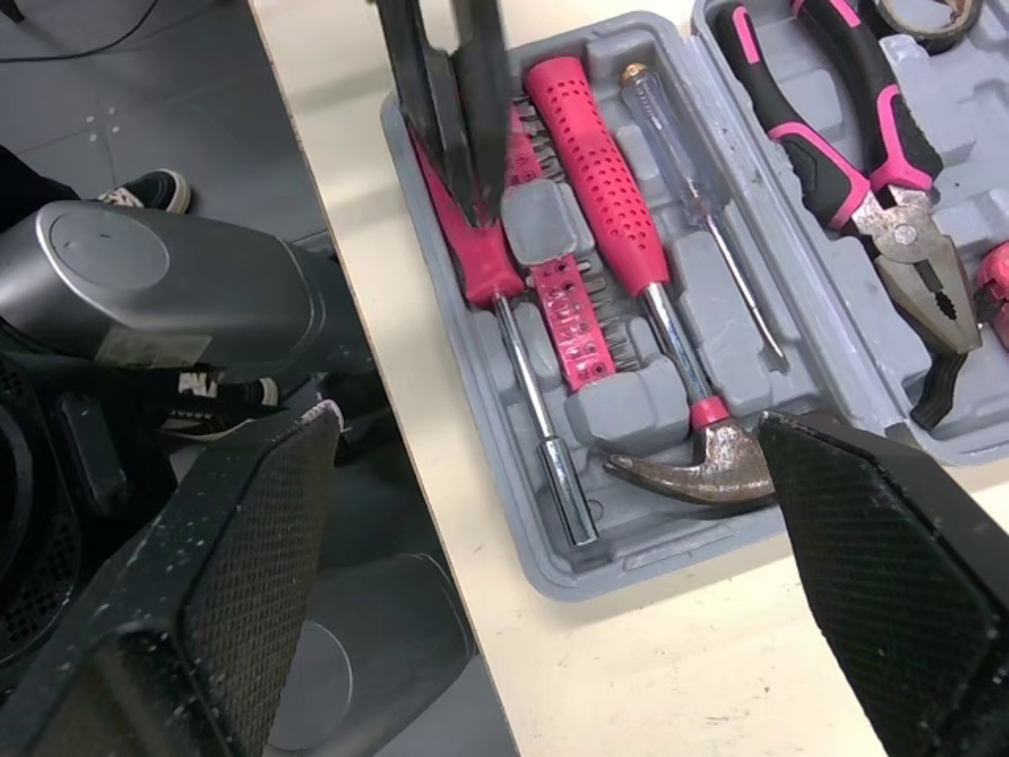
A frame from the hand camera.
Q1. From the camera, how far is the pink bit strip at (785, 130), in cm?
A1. Around 22.6 centimeters

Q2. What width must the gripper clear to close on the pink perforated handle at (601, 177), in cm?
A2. Around 2.1 centimeters

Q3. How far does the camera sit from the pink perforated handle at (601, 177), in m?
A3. Around 0.224 meters

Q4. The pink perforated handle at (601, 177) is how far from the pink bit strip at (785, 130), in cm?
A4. Around 7.1 centimeters

